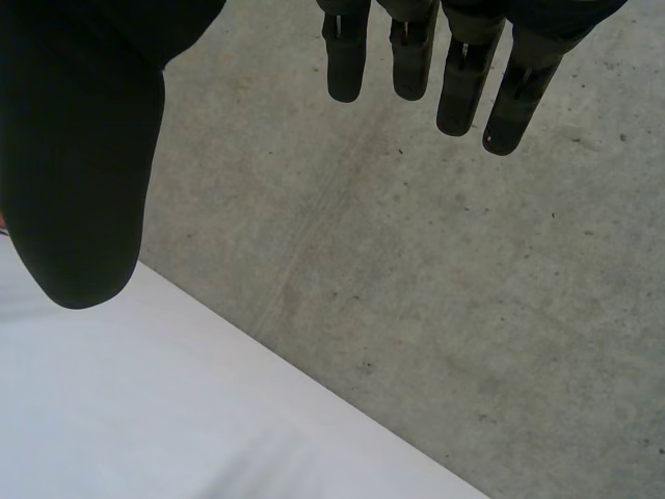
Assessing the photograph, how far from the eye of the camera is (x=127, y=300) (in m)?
0.64

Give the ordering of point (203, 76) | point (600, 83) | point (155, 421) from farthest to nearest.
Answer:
point (203, 76), point (600, 83), point (155, 421)

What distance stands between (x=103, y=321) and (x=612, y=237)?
2.476 ft

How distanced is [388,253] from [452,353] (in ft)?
0.65

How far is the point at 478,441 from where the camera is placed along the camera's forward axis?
66.9cm

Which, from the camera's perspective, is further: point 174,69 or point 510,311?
point 174,69

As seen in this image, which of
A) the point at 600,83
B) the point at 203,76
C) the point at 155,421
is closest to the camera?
the point at 155,421

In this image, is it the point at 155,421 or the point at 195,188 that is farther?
the point at 195,188

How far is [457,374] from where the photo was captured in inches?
26.72

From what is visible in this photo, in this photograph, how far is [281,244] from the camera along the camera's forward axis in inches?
29.87

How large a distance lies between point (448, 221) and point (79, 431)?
571mm

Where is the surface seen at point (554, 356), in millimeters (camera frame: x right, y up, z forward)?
(356, -174, 642)

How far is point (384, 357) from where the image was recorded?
70.9 cm

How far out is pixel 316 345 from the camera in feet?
2.43

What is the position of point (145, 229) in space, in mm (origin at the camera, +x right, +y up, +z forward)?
(-373, 35, 833)

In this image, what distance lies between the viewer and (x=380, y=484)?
0.54 meters

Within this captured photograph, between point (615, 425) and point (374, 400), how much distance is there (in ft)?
1.22

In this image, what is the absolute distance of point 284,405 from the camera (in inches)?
23.45

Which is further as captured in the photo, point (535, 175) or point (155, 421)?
point (535, 175)

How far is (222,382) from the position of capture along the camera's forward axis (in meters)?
0.57

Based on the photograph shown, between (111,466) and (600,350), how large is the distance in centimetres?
66.7

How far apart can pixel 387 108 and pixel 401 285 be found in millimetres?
308

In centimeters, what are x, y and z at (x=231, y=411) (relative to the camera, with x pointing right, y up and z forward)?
(-12.4, -20.9, 51.6)
